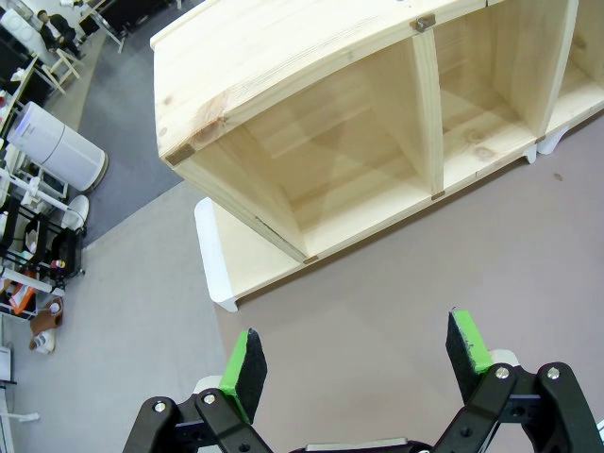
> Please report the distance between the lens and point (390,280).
0.47 m
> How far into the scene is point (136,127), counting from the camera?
2.27 m
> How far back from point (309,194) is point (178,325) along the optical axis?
1.02 m
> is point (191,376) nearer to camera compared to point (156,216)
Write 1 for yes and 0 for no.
1
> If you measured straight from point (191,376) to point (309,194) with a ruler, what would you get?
1.25 m
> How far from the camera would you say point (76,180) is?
2.07 m
